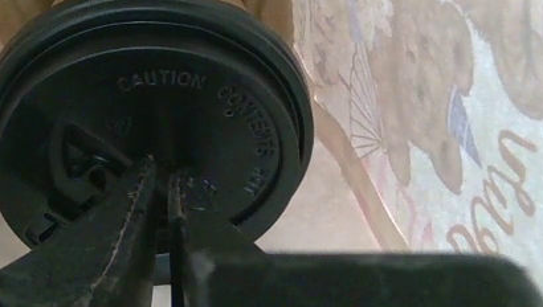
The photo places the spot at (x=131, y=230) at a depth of 9.8 centimetres.
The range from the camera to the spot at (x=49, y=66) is 12.5 centimetres.
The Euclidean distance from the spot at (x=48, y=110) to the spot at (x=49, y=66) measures 1.1 centimetres.
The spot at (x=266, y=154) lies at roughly 14.5 centimetres from the camera.
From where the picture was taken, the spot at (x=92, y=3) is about 12.5 centimetres away.
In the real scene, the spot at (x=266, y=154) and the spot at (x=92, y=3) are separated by 5.7 centimetres, point to point.
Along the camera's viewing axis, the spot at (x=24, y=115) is 12.9 centimetres out.
